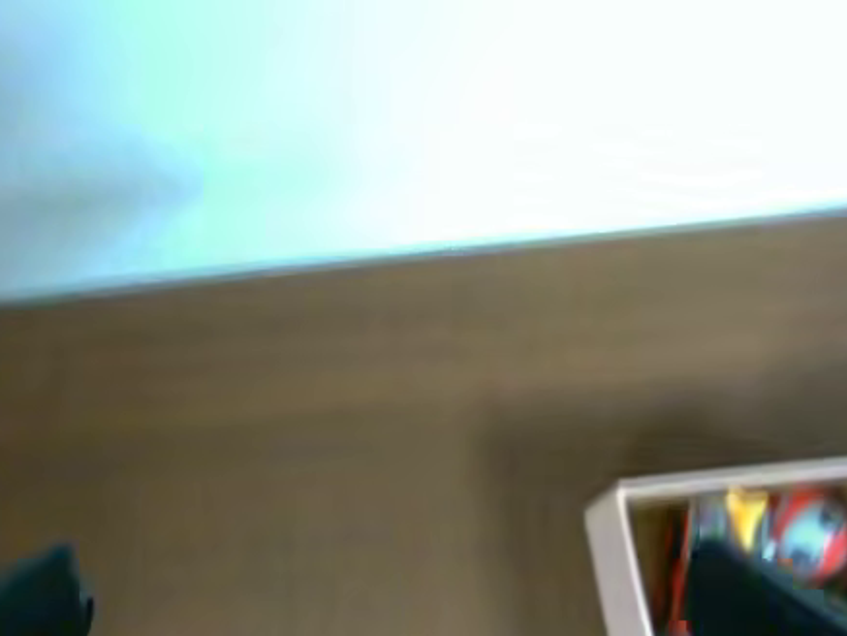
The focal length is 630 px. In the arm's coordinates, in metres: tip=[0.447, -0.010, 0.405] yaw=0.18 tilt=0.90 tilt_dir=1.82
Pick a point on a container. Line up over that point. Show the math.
Container: pixel (615, 582)
Where the gripper would land: (430, 630)
Error right in the picture ≈ 0.125 m
Error up in the picture ≈ 0.029 m
Picture right, in the arm's axes = (cos(yaw), sin(yaw)) = (cos(0.18), sin(0.18)) = (0.984, 0.179)
Picture up, in the arm's axes = (-sin(yaw), cos(yaw)) = (-0.179, 0.984)
Move = error right × picture right + error up × picture up = 0.125 × (0.984, 0.179) + 0.029 × (-0.179, 0.984) = (0.118, 0.051) m
New position = tip + move = (0.447, -0.010) + (0.118, 0.051) = (0.565, 0.041) m
Length of the move = √(0.118² + 0.051²) = 0.129 m
Lined up before the move (within 0.02 m)? 0.129 ≥ 0.02, so no
